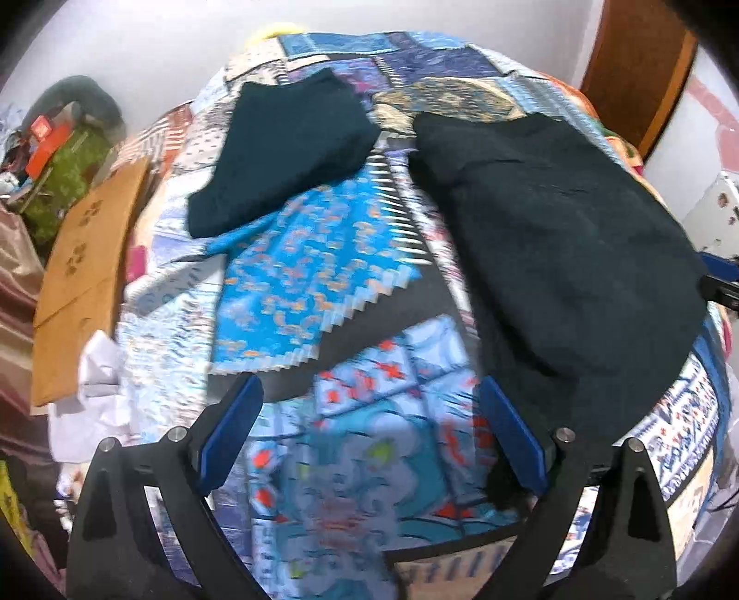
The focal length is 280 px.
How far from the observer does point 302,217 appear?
28.2 cm

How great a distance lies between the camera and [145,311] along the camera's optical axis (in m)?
0.23

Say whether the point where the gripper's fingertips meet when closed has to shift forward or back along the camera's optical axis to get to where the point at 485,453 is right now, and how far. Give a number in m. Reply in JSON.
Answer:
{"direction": "back", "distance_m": 0.024}

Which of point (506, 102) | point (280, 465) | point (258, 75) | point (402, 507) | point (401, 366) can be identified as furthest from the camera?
point (258, 75)

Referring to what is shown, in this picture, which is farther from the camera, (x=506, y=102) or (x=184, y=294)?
(x=506, y=102)

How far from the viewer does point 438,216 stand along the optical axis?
0.19m

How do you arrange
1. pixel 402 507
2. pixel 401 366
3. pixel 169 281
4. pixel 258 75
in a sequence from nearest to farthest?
pixel 402 507 < pixel 401 366 < pixel 169 281 < pixel 258 75

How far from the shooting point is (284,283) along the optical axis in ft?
0.84

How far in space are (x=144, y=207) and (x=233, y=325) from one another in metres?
0.44

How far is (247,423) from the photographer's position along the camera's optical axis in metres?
0.09

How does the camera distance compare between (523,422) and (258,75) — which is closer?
(523,422)

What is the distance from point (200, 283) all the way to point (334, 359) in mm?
189

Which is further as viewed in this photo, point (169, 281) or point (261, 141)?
point (261, 141)

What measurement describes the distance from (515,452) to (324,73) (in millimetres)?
555

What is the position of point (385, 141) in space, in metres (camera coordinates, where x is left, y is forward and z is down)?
(-0.014, 0.240, -0.148)

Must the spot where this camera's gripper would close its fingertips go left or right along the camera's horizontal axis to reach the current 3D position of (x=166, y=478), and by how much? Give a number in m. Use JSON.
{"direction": "left", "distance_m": 0.051}

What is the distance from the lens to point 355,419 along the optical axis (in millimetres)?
147

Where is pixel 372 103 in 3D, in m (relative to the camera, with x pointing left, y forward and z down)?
(-0.002, 0.299, -0.246)

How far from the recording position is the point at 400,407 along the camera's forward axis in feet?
0.45

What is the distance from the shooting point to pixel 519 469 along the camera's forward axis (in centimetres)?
6.8

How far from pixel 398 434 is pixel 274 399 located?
121mm

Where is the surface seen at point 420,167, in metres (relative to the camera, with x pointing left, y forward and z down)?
(-0.041, 0.218, -0.109)

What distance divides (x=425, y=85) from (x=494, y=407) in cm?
40.4

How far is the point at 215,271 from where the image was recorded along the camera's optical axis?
0.27 metres

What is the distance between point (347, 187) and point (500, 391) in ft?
0.84

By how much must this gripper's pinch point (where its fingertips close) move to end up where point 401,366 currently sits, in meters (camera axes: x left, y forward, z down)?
(-0.016, 0.015, 0.001)

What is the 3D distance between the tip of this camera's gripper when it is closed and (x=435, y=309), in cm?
4.9
